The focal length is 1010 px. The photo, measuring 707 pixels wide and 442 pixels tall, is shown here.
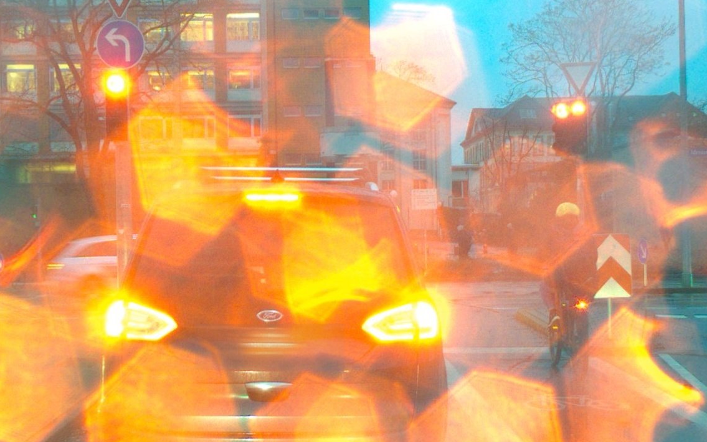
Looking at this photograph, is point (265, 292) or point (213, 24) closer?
point (265, 292)

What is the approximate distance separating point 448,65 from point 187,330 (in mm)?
11781

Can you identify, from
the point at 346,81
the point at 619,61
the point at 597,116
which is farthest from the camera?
the point at 346,81

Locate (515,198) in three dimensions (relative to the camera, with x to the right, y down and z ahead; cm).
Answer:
(204, -26, 1266)

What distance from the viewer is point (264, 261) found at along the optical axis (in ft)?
15.5

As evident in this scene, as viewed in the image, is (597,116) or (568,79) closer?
(597,116)

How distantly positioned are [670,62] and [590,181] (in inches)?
65.5

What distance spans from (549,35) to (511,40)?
310 cm

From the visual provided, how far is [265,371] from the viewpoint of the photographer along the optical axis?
183 inches

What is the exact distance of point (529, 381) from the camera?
12.5m

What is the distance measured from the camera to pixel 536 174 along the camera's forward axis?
12.6 metres

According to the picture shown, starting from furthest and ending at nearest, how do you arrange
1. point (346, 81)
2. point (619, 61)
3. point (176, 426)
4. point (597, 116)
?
point (346, 81)
point (619, 61)
point (597, 116)
point (176, 426)

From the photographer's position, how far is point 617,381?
9.66 m

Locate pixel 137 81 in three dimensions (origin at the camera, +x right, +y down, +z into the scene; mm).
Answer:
(-2691, -1662, 12556)

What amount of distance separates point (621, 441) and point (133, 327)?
20.1 ft

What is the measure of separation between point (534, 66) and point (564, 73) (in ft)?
1.54

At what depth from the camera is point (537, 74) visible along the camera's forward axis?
15683 mm

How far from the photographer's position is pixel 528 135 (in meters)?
12.7

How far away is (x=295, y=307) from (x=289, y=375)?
0.99 feet

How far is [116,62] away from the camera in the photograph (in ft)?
40.9

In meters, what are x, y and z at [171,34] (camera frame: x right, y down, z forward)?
(-2.29, -2.24, 12.67)

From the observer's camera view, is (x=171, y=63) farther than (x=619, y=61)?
No

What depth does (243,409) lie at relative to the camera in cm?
462
